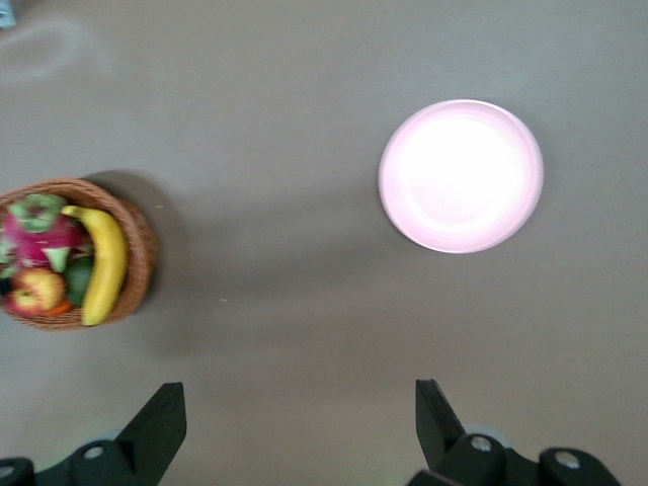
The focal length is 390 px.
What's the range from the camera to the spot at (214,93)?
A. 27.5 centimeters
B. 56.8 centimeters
B. 56.8 centimeters

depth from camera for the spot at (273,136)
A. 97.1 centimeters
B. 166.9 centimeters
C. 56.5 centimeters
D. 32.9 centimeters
C. 56.5 centimeters

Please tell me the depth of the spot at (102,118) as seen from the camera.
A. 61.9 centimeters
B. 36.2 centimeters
A. 61.9 centimeters

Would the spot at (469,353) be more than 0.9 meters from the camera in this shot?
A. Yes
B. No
B. No

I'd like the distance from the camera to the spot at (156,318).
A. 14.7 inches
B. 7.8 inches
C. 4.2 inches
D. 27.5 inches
D. 27.5 inches

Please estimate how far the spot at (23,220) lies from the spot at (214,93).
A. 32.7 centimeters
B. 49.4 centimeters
A. 32.7 centimeters

